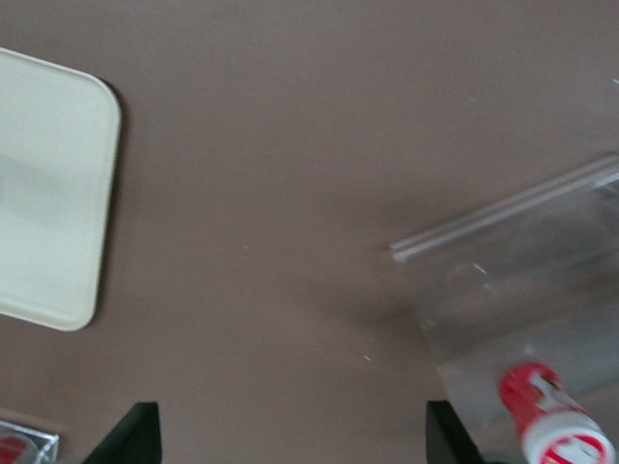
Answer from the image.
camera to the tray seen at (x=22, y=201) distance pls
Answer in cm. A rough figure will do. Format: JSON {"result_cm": 46}
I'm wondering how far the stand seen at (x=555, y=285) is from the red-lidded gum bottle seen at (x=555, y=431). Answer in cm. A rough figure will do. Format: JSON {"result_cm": 18}
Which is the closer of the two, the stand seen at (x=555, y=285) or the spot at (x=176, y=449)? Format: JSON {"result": "stand seen at (x=555, y=285)"}
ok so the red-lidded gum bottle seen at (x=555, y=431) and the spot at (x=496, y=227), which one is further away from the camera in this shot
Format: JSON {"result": "spot at (x=496, y=227)"}
